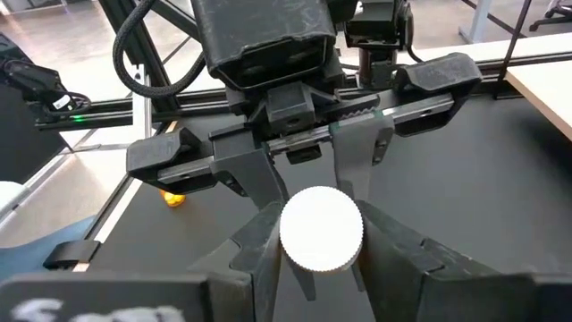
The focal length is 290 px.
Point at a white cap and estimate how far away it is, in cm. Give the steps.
Position in the image: (320, 219)
Endpoints: (321, 186), (321, 271)
Size in pixels = 271 - 186 = 85 px
Real size ~ 2.5 cm
Depth = focal length * real size / size in pixels = 290 * 2.5 / 85 = 8.5 cm
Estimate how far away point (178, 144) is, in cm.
14.0
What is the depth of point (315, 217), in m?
0.09
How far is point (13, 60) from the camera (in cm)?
46.5
